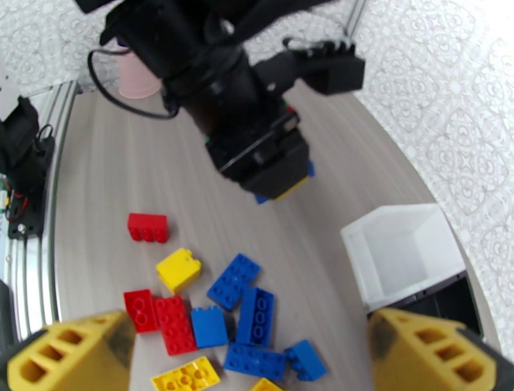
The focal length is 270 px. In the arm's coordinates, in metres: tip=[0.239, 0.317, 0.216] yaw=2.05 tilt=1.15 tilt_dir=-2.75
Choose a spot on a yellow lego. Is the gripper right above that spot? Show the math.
Yellow lego: pixel (179, 269)
Spot straight below the gripper: (219, 360)
Error right in the picture ≈ -0.049 m
Error up in the picture ≈ 0.092 m
Picture right, in the arm's axes = (cos(yaw), sin(yaw)) = (cos(2.05), sin(2.05)) = (-0.461, 0.887)
Picture up, in the arm's axes = (-sin(yaw), cos(yaw)) = (-0.887, -0.461)
Move = error right · picture right + error up · picture up = -0.049 · (-0.461, 0.887) + 0.092 · (-0.887, -0.461) = (-0.059, -0.086) m
Goal = tip + move = (0.239, 0.317) + (-0.059, -0.086) = (0.180, 0.231) m
Length of the move = √((-0.059)² + (-0.086)²) = 0.104 m
Lined up (within 0.02 m)? 0.104 ≥ 0.02, so no
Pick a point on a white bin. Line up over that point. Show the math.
White bin: pixel (402, 249)
Spot straight below the gripper: (219, 360)
Error right in the picture ≈ 0.287 m
Error up in the picture ≈ 0.155 m
Picture right, in the arm's axes = (cos(yaw), sin(yaw)) = (cos(2.05), sin(2.05)) = (-0.461, 0.887)
Picture up, in the arm's axes = (-sin(yaw), cos(yaw)) = (-0.887, -0.461)
Move = error right · picture right + error up · picture up = 0.287 · (-0.461, 0.887) + 0.155 · (-0.887, -0.461) = (-0.270, 0.183) m
Goal = tip + move = (0.239, 0.317) + (-0.270, 0.183) = (-0.031, 0.500) m
Length of the move = √((-0.270)² + 0.183²) = 0.326 m
Lined up before moving (within 0.02 m)? 0.326 ≥ 0.02, so no
